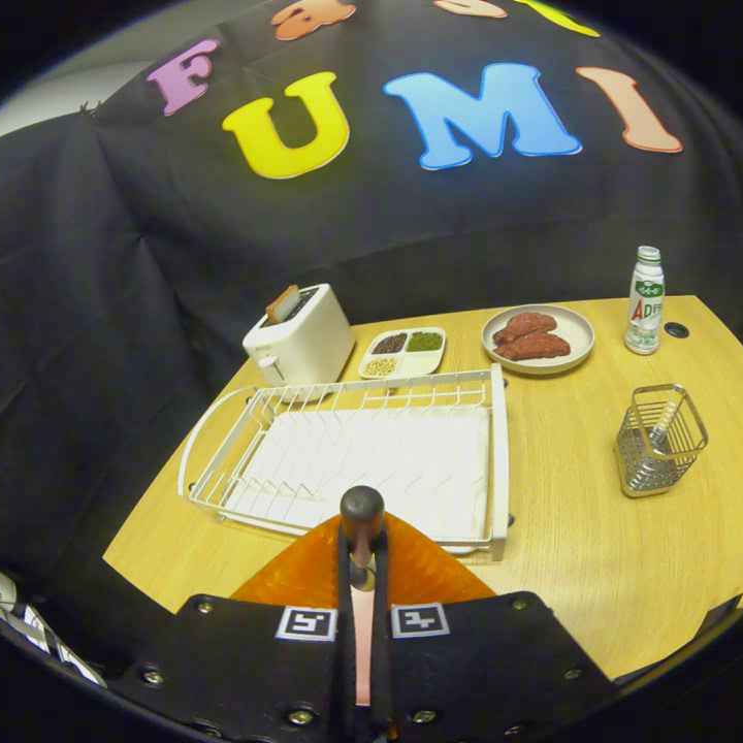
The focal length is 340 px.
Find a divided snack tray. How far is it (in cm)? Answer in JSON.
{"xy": [412, 362], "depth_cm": 58.9}
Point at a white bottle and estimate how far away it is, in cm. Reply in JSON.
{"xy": [641, 328], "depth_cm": 38.5}
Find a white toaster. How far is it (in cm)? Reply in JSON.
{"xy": [297, 347], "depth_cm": 54.0}
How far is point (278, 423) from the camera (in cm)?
56.3
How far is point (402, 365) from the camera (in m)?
0.589
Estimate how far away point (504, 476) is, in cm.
23.2
